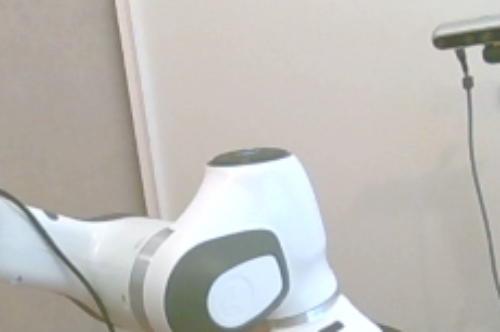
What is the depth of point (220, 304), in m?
0.616
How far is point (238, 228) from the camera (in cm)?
63.4
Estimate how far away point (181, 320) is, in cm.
61.3
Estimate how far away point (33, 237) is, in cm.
64.8
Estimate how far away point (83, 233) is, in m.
0.685
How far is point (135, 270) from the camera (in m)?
0.641
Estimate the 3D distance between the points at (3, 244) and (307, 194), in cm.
23.6
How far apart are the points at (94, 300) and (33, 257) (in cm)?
6.9
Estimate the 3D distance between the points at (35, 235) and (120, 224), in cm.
7.7
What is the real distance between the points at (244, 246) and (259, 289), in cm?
3.5
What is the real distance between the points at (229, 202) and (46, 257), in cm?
14.8
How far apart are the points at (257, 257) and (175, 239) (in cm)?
6.2
